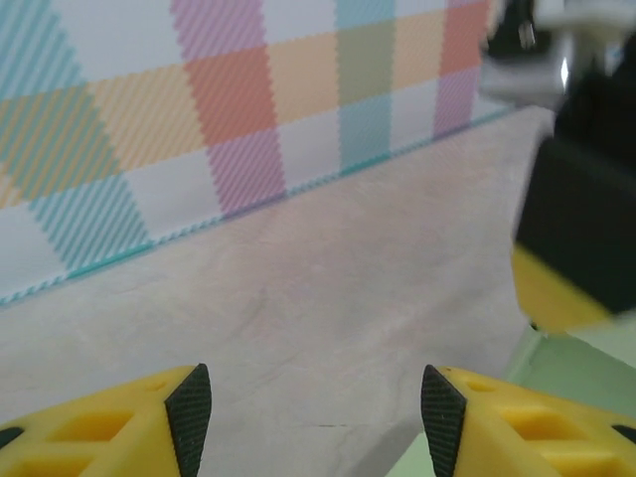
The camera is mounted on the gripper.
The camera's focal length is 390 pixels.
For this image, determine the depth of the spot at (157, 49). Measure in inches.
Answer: roughly 13.9 in
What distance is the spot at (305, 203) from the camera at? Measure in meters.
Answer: roughly 0.465 m
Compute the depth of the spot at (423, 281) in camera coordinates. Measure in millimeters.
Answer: roughly 352 mm
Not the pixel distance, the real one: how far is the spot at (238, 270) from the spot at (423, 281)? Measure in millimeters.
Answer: roughly 174 mm
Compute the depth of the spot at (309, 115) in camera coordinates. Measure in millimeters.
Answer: roughly 472 mm
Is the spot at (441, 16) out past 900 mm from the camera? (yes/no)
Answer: no
